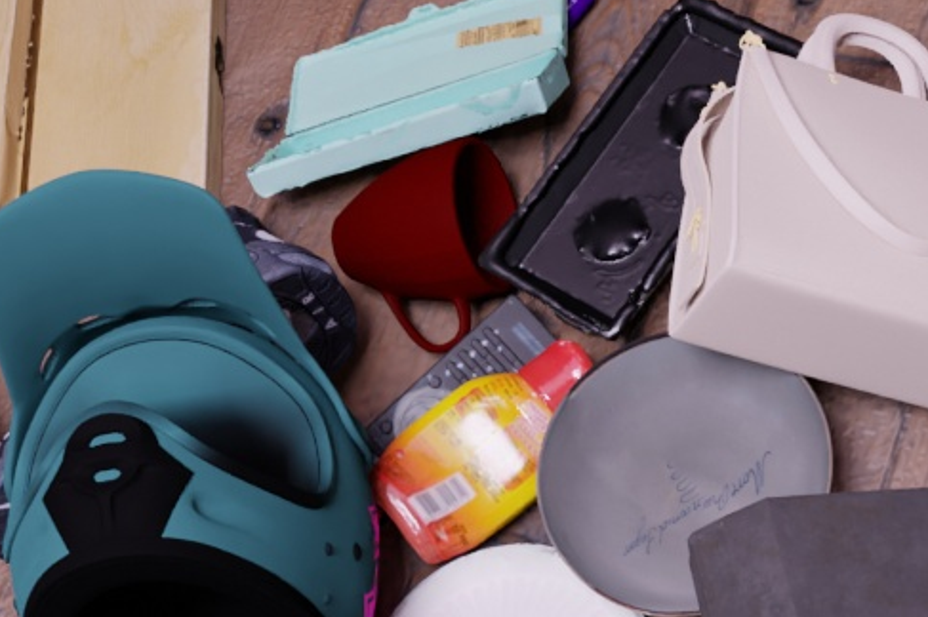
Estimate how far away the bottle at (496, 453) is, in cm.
91.3
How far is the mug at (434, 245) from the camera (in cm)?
96.7
